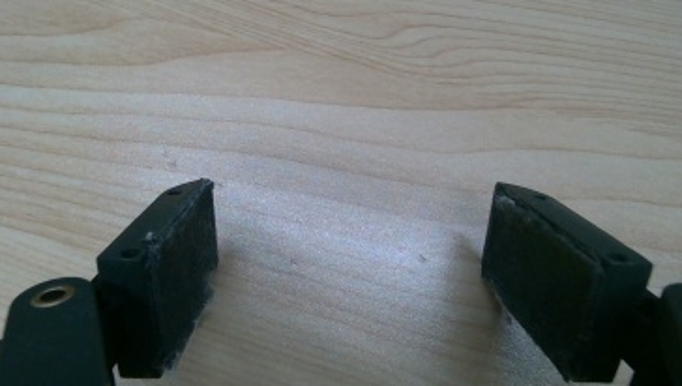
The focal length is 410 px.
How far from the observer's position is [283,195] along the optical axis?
0.112 metres

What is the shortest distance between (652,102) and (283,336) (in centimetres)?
13.4

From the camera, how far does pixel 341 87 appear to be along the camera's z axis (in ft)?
0.430

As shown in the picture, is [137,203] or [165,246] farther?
[137,203]

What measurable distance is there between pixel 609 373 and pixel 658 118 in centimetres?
10.1

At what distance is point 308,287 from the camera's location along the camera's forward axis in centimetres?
10.0

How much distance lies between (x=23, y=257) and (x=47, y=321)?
69mm

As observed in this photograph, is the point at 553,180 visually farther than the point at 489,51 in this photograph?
No

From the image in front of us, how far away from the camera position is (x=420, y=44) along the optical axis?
5.59 inches

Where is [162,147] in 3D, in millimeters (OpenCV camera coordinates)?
(-53, -14, 117)

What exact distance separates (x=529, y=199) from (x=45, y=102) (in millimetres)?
140

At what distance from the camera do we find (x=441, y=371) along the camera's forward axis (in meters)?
0.092

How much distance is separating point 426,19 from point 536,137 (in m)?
0.059

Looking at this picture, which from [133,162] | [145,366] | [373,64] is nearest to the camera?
[145,366]

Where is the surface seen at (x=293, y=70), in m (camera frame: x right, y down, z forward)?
(-0.016, -0.040, 0.134)

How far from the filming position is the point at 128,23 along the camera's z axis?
0.464ft

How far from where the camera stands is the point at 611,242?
65mm

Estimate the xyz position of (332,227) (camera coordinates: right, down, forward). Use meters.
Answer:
(-0.002, 0.009, 0.108)

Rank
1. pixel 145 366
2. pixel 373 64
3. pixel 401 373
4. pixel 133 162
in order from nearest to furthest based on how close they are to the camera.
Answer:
pixel 145 366 < pixel 401 373 < pixel 133 162 < pixel 373 64

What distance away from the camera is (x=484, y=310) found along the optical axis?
0.100 meters

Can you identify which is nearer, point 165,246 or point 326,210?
point 165,246

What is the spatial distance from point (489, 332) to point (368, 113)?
70 millimetres

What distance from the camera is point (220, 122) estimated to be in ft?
0.401
